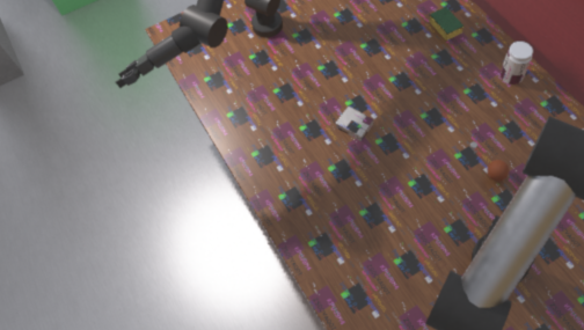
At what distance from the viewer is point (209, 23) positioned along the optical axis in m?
1.280

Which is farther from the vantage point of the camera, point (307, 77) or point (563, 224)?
point (307, 77)

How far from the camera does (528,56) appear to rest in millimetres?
1539

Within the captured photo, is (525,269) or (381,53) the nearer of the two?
(525,269)

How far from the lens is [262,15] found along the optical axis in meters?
1.754

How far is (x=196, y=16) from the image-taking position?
1.293 metres

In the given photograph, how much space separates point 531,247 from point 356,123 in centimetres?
77.2

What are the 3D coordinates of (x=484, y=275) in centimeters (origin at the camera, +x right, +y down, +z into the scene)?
(31.7, 18.1, 93.1)

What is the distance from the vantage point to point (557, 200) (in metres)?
0.877

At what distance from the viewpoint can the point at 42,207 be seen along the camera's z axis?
2.366 meters

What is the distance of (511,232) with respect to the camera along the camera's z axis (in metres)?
0.909

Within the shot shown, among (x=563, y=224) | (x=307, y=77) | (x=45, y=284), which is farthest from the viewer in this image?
(x=45, y=284)

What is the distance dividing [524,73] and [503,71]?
5.8 centimetres

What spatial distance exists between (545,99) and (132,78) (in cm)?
113.5

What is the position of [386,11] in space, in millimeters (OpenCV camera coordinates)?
(307, -502, 1826)

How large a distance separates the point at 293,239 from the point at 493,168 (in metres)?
0.552

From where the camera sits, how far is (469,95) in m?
1.642
